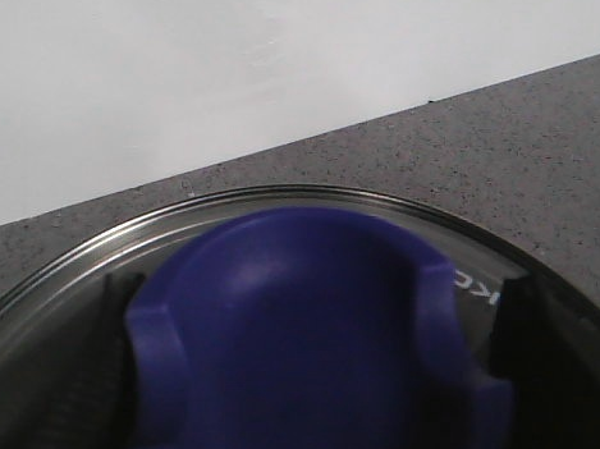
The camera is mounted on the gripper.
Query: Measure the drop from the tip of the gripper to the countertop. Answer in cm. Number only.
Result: 18.0
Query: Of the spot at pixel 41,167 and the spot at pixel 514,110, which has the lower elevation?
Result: spot at pixel 514,110
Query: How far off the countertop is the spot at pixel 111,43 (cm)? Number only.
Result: 10.1
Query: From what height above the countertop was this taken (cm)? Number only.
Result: 28.0
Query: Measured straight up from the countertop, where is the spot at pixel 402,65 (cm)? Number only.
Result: 4.0
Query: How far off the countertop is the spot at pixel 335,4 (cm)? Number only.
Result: 9.8
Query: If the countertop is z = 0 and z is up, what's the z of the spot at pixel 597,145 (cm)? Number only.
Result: 0.0
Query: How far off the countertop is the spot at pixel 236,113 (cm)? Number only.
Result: 3.5
